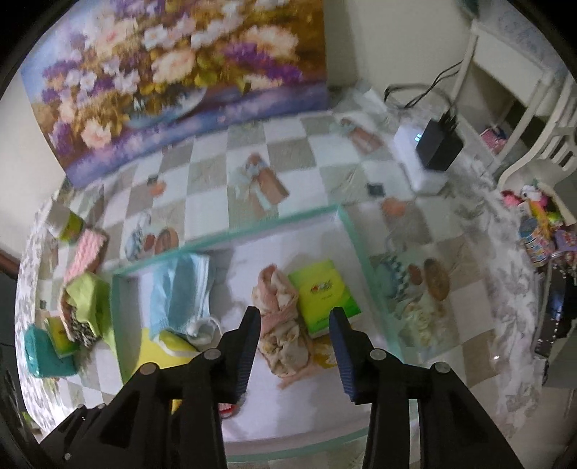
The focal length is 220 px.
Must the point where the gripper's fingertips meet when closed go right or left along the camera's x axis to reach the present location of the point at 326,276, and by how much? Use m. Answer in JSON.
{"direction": "right", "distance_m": 0.031}

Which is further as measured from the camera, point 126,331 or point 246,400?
point 126,331

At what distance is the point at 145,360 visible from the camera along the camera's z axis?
6.86 inches

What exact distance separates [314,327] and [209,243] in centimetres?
14.0

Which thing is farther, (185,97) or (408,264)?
(185,97)

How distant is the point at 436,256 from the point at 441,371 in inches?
8.47

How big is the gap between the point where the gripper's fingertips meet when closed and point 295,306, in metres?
0.055

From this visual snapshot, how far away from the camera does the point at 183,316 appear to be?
0.636 feet

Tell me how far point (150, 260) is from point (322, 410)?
0.247 m

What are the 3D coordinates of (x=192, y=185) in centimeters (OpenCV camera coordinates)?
(-14.4, -9.9, 28.6)

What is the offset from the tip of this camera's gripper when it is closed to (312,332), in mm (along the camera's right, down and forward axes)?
(15, 28, 46)

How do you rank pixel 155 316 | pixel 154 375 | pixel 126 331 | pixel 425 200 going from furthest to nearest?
pixel 425 200, pixel 126 331, pixel 155 316, pixel 154 375

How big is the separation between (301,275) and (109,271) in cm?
28.7

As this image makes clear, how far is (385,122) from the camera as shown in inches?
12.56

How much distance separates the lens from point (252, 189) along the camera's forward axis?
27.5cm

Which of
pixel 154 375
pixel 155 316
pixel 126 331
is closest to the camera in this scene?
pixel 154 375

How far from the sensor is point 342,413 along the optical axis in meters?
0.179

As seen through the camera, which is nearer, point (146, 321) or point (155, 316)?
point (155, 316)

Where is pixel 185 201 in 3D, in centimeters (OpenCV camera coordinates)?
(-14.9, -7.4, 27.7)

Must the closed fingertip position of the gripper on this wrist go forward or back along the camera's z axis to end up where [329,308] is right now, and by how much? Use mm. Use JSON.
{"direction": "forward", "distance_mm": 53}

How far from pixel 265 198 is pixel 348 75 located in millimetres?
353

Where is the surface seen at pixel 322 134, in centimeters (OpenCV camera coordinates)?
(4.7, -18.6, 30.6)

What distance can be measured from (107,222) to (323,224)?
35.7 cm

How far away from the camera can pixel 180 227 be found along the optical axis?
263mm

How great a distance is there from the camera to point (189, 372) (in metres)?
0.064

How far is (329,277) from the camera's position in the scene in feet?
0.660

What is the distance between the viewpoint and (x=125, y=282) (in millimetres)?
233
